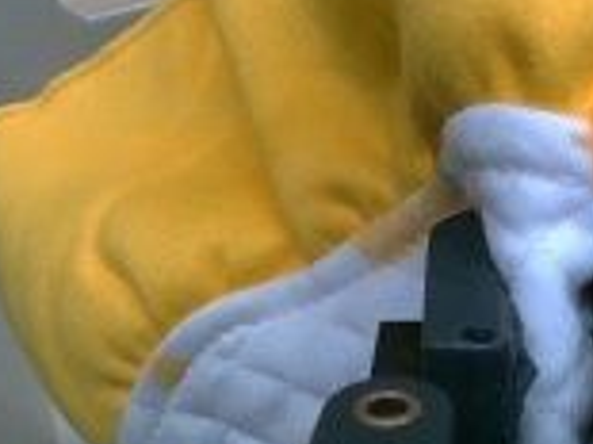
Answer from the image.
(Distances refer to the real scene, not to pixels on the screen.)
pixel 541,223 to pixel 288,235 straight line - 5.4 cm.
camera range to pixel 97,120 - 17.2 cm.
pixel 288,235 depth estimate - 12.8 cm.
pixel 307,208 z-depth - 12.0 cm.
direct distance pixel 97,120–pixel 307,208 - 6.8 cm.
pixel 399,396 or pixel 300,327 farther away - Pixel 300,327.
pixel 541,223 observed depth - 8.1 cm.
